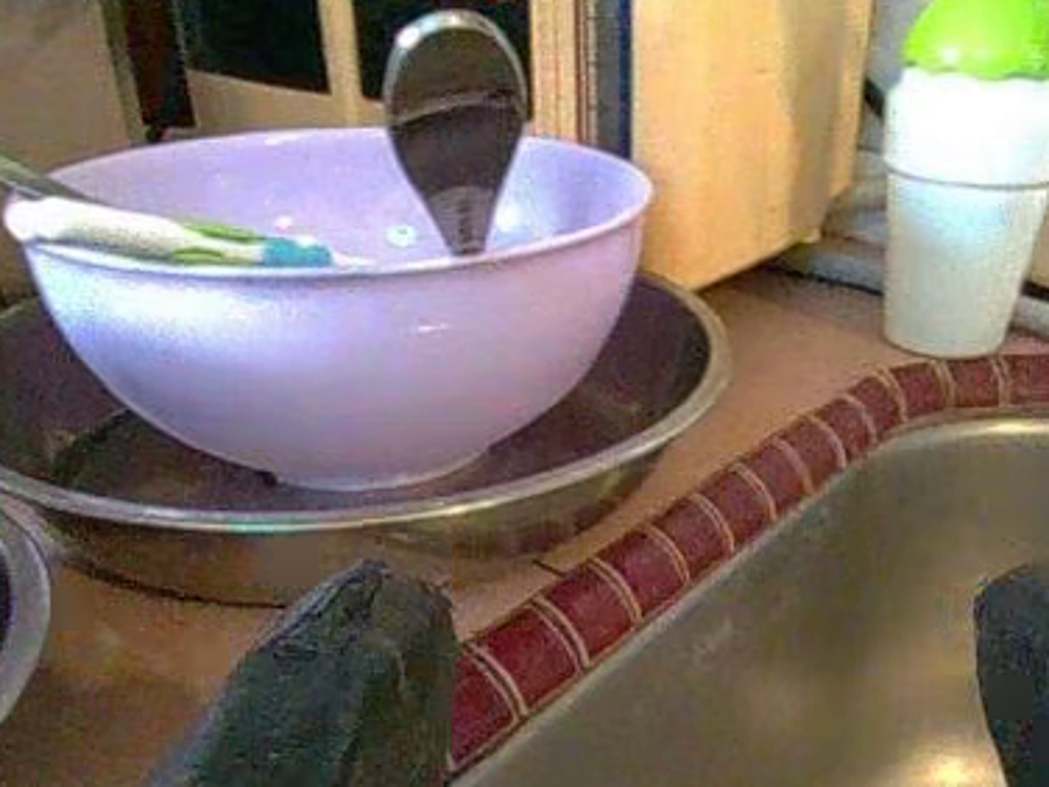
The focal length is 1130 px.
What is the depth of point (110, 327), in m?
0.218
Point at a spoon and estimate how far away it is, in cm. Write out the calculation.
Position in the image: (453, 118)
Opposite edges: (389, 131), (523, 131)
Size in pixels = 523 − 389 = 134 px
True size ≈ 3.0 cm
Depth = focal length × true size / size in pixels = 1130 × 3.0 / 134 = 25.3 cm
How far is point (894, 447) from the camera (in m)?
0.327
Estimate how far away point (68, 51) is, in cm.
34.0
